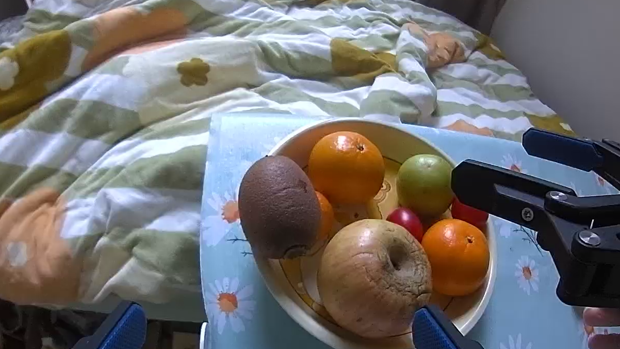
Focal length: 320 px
> If the green apple rolls and bumps the brown kiwi, does the brown kiwi get pushed left or right as the camera sees it?
(1) left
(2) right
(1) left
> A tool is carried from the green apple straight over to the brown kiwi. Does it head left or right in the picture?
(1) right
(2) left
(2) left
